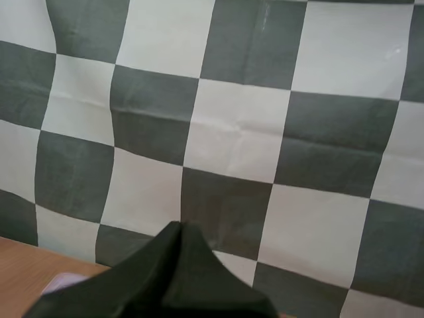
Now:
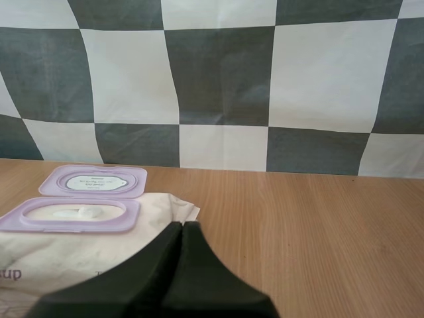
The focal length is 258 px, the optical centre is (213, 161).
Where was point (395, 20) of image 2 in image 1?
[368, 199]
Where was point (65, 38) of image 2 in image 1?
[100, 151]
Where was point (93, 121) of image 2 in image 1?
[99, 222]
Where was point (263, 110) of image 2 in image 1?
[254, 246]
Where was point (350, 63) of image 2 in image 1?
[332, 224]
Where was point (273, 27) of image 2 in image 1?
[271, 184]
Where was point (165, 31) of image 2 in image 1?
[184, 167]
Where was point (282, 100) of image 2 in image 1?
[272, 241]
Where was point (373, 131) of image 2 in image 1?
[351, 287]
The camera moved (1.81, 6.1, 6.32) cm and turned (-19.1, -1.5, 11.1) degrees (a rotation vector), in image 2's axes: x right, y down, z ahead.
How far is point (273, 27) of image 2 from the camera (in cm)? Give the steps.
In image 1: (271, 184)
Lens distortion: small
Corrected for the turn = (271, 184) rotated by (19.1, 1.5, -11.1) degrees = (275, 84)
Parallax in y = 84 - 27 = 57 px
Pixels from centre = 84 - 161 = -77 px
Depth = (focal length * move down - pixels from centre * move ahead) / parallax = (258 * 6.1 - (-77) * 6.32) / 57 = (1573.8 - (-486.64)) / 57 = 2060.44 / 57 = 36.1 cm
